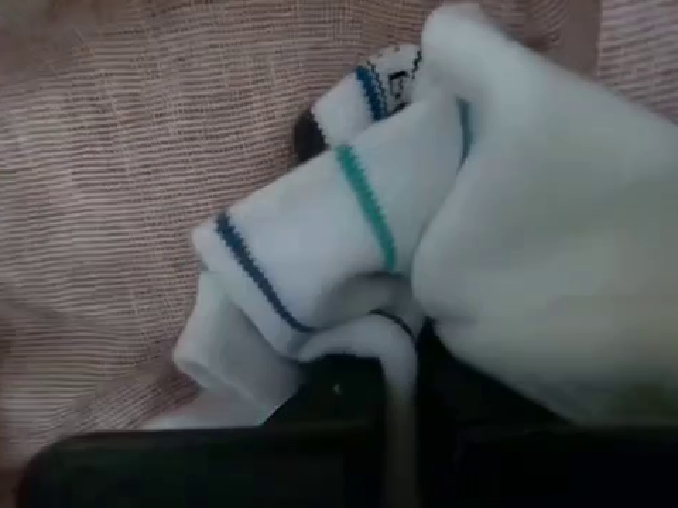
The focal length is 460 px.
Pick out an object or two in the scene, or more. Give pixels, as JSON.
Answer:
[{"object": "pale pink shirt", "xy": [60, 170]}, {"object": "white teal-striped sock", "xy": [485, 268]}]

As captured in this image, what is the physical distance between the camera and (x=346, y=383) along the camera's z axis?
7.0 cm

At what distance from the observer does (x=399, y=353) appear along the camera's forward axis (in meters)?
0.082

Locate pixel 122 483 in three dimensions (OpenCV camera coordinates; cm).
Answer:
(-1.7, 1.8, 3.6)

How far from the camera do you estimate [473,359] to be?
8.2 centimetres

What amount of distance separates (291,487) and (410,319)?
0.192 feet

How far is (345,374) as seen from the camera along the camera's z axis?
73 millimetres

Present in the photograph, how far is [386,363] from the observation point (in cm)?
7.9

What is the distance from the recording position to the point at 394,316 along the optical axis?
0.090m

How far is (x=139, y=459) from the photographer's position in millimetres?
35

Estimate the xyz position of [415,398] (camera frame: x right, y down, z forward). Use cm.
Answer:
(1.3, 2.5, 7.9)

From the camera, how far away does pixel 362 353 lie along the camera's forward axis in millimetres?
81
